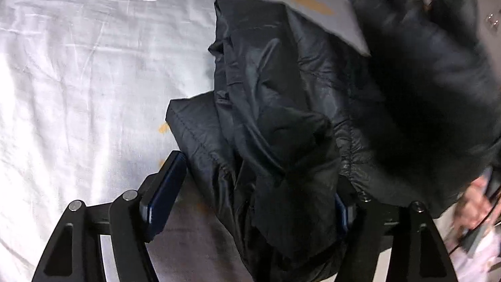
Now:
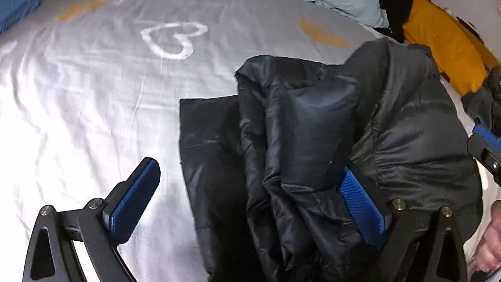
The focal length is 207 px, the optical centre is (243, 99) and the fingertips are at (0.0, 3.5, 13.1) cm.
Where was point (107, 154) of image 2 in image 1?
[54, 108]
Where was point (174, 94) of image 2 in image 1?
[139, 36]
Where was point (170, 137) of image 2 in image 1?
[129, 86]
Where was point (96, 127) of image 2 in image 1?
[45, 75]
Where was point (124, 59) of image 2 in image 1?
out of view
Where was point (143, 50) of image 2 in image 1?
out of view
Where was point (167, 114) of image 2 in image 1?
[129, 58]
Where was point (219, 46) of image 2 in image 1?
out of view
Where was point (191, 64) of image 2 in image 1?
[162, 7]
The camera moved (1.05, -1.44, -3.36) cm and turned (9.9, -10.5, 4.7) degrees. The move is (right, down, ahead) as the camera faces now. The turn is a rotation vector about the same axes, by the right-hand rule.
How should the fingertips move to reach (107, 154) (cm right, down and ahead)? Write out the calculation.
Match in image 1: (54, 108)
Lens distortion: too large to triangulate
Estimated depth ≈ 15.0 cm
Right of the camera ≈ -12.1 cm
Down from the camera ≈ 5.0 cm
From the fingertips = (right, down, depth) - fingertips = (-12.1, 5.0, 15.0) - (0.0, 3.5, 13.1) = (-12.1, 1.5, 1.9) cm
Between the fingers? no
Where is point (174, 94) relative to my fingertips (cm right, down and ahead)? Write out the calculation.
Match in image 1: (139, 36)
Lens distortion: too large to triangulate
Estimated depth ≈ 22.4 cm
Right of the camera ≈ -7.7 cm
Down from the camera ≈ -0.6 cm
From the fingertips = (right, down, depth) - fingertips = (-7.7, -0.6, 22.4) - (0.0, 3.5, 13.1) = (-7.7, -4.1, 9.3) cm
Between the fingers? no
